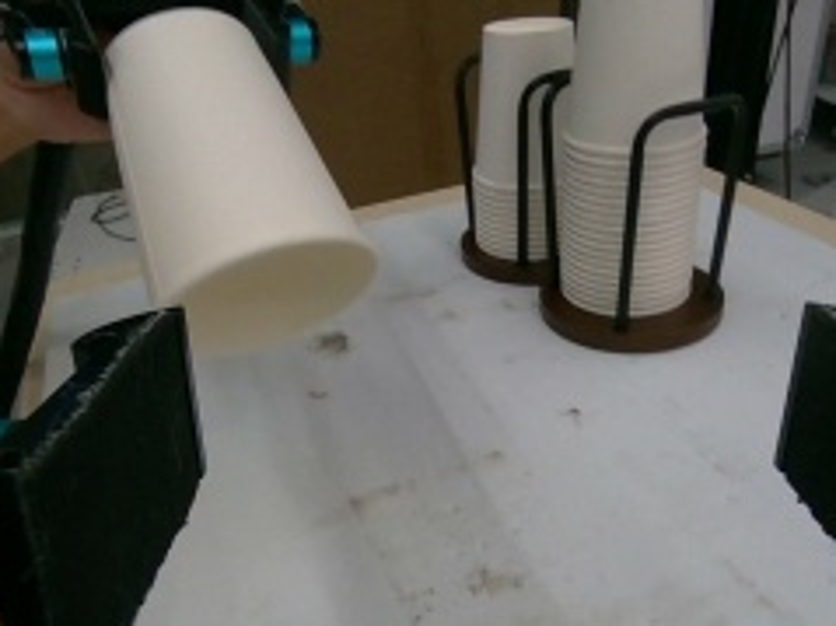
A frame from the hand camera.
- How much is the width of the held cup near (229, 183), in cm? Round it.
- That'd be about 5 centimetres.
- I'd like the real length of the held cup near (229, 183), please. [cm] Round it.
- close to 11 centimetres
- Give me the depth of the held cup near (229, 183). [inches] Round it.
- Its depth is about 8 inches.
